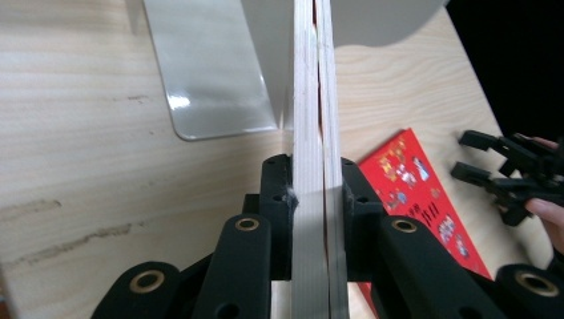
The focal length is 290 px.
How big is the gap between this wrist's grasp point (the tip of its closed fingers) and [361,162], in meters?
0.187

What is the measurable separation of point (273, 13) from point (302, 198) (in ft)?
0.628

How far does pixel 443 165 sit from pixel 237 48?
303 mm

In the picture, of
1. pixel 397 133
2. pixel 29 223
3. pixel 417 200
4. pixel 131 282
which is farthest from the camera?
pixel 397 133

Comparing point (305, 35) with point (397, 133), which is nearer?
point (305, 35)

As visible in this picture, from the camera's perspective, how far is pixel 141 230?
0.558 feet

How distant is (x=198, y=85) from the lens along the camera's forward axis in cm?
21.7

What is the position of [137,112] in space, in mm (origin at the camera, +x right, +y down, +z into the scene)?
(-94, -31, 189)

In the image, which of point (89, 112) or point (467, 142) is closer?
point (89, 112)

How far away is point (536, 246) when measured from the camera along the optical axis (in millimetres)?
456

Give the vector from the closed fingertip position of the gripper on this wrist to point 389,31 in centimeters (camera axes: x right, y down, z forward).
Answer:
(4.7, -7.5, 4.1)

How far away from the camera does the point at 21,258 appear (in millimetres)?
140

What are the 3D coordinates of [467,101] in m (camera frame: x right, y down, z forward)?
(0.313, -0.096, 0.479)

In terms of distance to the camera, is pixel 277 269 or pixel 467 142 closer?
pixel 277 269

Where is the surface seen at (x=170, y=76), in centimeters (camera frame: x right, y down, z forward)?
(-7.9, -6.0, 20.7)

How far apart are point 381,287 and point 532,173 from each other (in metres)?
0.408

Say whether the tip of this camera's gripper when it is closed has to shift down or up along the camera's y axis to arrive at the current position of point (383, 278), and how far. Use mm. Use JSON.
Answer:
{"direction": "down", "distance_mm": 23}

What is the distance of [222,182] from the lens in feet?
0.677

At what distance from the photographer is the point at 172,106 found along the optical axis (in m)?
0.202

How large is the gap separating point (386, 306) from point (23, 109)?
0.650 feet

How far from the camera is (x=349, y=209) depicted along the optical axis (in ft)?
0.259

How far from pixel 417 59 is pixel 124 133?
408mm

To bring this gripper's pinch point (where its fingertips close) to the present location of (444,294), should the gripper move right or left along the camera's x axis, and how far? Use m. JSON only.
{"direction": "right", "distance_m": 0.018}

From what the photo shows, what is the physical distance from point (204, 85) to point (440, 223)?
0.940 ft

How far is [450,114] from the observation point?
1.412 ft

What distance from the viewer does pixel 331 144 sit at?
9.3 cm

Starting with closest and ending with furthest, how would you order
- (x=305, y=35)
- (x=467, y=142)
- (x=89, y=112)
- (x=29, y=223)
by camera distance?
(x=305, y=35)
(x=29, y=223)
(x=89, y=112)
(x=467, y=142)
